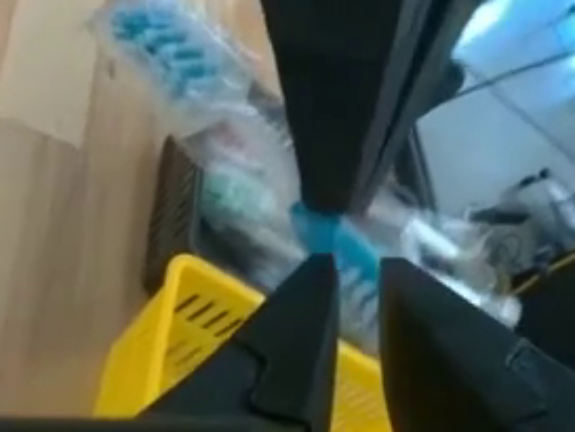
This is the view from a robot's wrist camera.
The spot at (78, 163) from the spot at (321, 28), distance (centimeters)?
18.3
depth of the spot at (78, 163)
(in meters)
0.294
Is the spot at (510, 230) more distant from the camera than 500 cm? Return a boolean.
false
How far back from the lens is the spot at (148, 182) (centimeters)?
32.0
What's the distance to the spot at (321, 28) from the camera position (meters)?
0.139
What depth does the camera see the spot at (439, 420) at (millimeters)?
77
